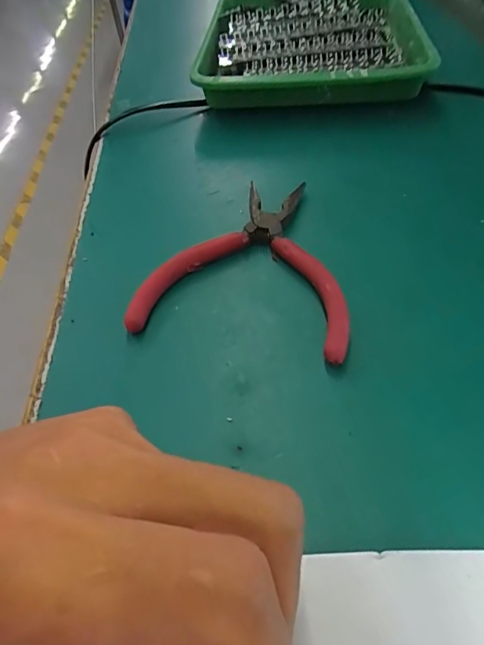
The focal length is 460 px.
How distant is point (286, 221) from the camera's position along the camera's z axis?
0.240 m

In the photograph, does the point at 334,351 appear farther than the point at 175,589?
Yes

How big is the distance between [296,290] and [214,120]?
17.1cm

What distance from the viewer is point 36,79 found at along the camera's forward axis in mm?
2304

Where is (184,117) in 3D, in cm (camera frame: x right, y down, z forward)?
(-4.1, -14.8, 33.2)

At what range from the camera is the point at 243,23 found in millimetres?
376

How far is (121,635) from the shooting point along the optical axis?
0.080 m

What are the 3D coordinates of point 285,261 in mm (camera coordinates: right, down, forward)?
(21, -30, 224)

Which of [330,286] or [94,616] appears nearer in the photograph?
[94,616]

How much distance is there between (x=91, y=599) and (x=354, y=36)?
0.399 meters

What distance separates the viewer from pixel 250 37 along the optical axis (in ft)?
1.206

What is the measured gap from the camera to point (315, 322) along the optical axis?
0.649 ft

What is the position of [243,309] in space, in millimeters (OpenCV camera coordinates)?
(1, -6, 210)

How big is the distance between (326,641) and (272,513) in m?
0.050

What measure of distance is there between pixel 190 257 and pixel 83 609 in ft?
0.537

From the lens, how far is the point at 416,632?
4.84 inches

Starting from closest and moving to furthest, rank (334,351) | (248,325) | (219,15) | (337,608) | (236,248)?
(337,608) → (334,351) → (248,325) → (236,248) → (219,15)

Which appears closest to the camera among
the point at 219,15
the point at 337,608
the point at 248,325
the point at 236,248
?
the point at 337,608

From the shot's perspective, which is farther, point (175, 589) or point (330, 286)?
point (330, 286)

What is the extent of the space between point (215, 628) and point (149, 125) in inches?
12.26

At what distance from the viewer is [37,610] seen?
0.077 metres

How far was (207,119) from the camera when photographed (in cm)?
32.5
